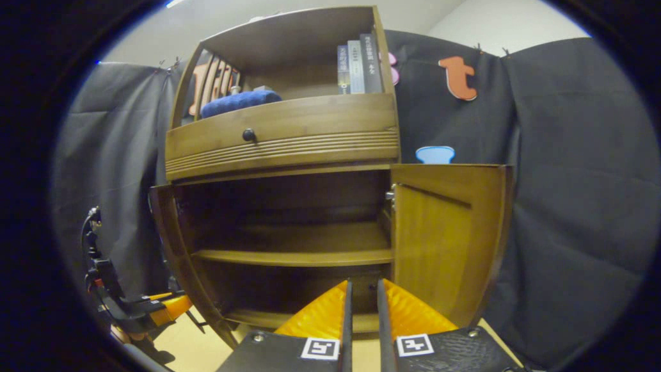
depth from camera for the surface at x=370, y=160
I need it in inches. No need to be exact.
14
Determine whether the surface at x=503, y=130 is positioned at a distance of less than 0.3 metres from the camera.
No.
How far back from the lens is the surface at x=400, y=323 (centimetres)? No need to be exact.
8
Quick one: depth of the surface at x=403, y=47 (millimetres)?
794
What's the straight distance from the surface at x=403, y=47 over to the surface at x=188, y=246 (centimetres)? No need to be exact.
129
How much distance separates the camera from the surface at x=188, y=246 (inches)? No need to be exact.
17
